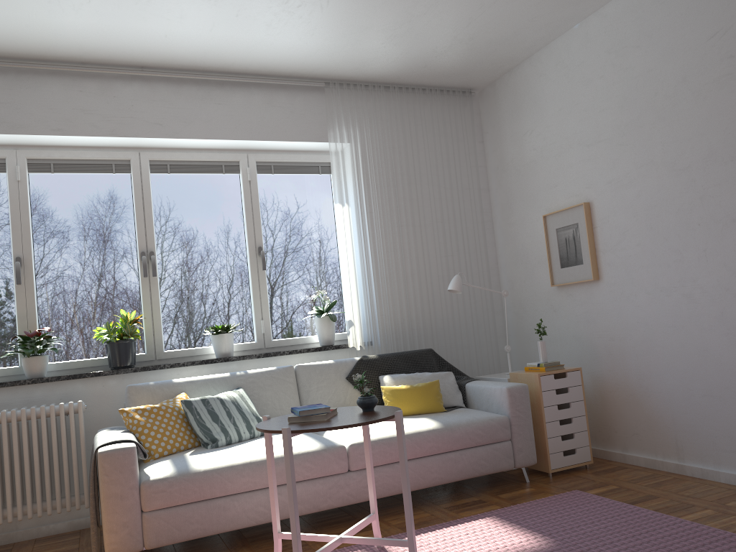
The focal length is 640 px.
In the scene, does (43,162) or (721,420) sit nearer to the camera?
(721,420)

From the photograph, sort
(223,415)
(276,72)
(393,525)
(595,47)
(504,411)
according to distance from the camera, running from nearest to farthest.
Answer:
(393,525)
(223,415)
(504,411)
(595,47)
(276,72)

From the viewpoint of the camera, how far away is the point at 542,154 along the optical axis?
4669 millimetres

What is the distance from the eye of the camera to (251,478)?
3175 mm

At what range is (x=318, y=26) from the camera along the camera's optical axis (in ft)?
12.9

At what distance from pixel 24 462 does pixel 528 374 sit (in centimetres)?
303

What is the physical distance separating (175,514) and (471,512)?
152 centimetres

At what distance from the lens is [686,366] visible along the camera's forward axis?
3.66m

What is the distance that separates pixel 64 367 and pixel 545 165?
359 cm

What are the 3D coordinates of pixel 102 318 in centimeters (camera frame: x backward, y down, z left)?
(-428, 21, 178)

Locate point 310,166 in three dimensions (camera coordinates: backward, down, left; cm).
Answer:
(-496, -94, 45)

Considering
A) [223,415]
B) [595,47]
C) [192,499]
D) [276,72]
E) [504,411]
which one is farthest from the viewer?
[276,72]

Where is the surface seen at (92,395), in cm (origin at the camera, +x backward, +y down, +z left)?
(-397, 68, 172)

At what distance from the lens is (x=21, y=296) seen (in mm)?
4066

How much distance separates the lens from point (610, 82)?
13.2 feet

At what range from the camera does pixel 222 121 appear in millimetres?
4473

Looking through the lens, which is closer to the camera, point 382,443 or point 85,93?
point 382,443

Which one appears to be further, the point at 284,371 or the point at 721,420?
the point at 284,371

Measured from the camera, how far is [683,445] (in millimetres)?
3711

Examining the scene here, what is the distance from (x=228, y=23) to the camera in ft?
12.4

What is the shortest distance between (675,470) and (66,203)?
13.8ft

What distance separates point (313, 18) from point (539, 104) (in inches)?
71.3

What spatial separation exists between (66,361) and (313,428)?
2.45 m
